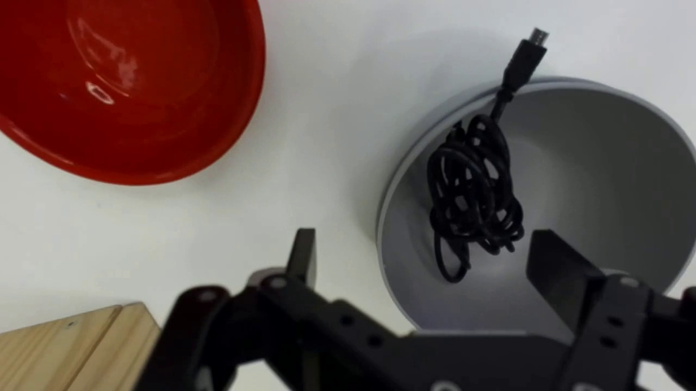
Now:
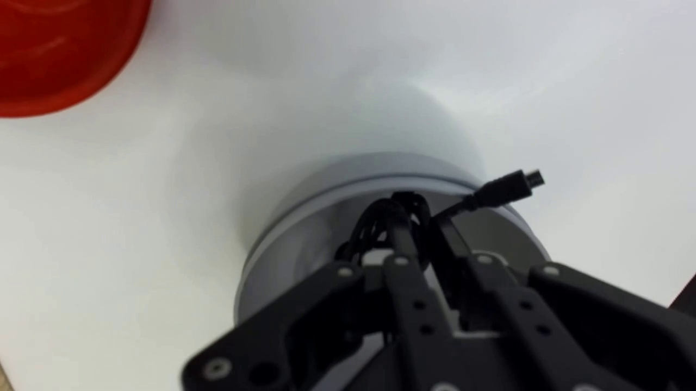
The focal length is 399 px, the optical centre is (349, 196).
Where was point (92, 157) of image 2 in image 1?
[243, 202]
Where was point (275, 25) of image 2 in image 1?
[351, 36]
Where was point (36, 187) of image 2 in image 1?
[209, 241]
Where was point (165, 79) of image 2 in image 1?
[280, 116]
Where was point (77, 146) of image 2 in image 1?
[230, 197]
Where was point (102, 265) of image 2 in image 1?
hidden
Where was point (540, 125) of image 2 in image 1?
[623, 23]
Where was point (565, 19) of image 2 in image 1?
out of view
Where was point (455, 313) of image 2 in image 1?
on the gripper
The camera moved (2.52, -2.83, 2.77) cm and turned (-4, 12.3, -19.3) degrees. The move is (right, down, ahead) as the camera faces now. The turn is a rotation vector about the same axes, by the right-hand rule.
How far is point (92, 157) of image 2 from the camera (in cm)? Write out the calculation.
In image 1: (243, 202)
Lens distortion: small
With the camera's turn undone = (243, 202) rotated by (4, -12.3, 19.3) degrees = (154, 120)
Disparity in x = 154 - 92 = 62 px
Pixels from centre = 154 - 349 = -195 px
Depth = (focal length · move right - pixels from centre · move ahead) / disparity = (399 · 2.52 - (-195) · 2.77) / 62 = (1005.48 - (-540.15)) / 62 = 1545.63 / 62 = 24.9 cm
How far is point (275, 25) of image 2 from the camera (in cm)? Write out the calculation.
In image 1: (351, 36)
Lens distortion: small
With the camera's turn undone = (351, 36) rotated by (4, -12.3, 19.3) degrees = (325, -3)
Disparity in x = 325 - 275 = 50 px
Pixels from centre = 325 - 349 = -24 px
Depth = (focal length · move right - pixels from centre · move ahead) / disparity = (399 · 2.52 - (-24) · 2.77) / 50 = (1005.48 - (-66.48)) / 50 = 1071.96 / 50 = 21.4 cm
